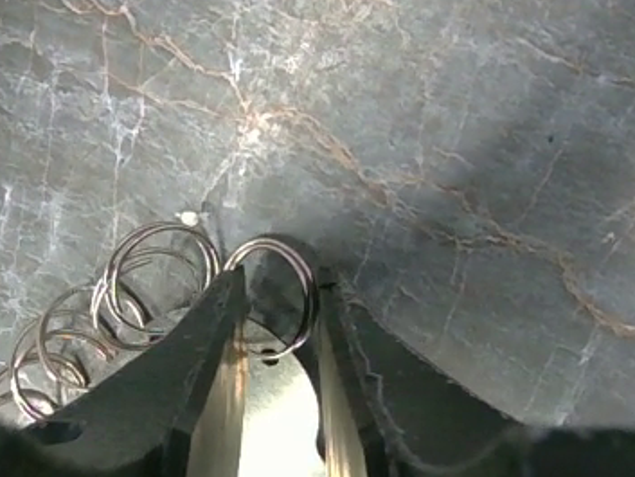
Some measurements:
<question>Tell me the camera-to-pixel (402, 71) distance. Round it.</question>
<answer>14 centimeters</answer>
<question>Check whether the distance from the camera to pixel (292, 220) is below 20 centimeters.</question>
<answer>yes</answer>
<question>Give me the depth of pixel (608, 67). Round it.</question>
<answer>13 centimeters</answer>
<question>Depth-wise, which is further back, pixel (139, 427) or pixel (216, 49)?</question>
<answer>pixel (216, 49)</answer>
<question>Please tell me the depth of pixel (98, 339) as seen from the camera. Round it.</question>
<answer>18 centimeters</answer>
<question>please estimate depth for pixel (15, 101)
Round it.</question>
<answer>16 centimeters</answer>
